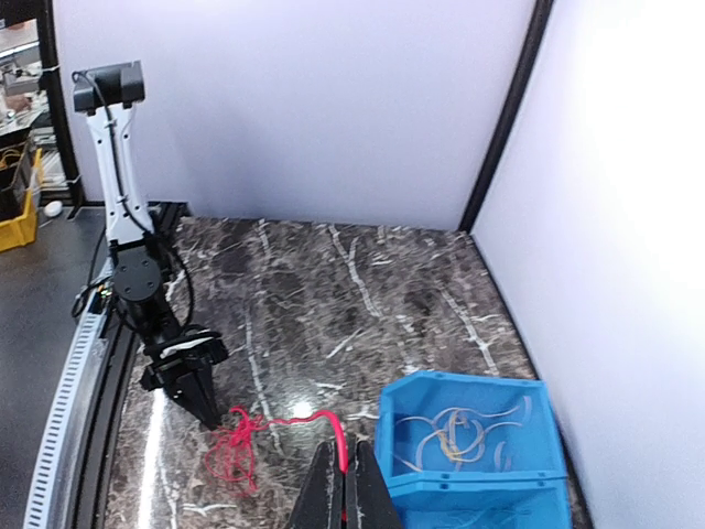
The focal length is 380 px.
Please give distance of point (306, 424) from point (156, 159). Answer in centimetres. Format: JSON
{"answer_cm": 64.9}
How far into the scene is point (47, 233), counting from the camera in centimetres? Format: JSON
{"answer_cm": 70.4}
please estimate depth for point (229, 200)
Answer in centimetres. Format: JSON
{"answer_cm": 86.2}
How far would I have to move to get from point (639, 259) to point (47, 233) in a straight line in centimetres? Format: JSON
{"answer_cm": 116.6}
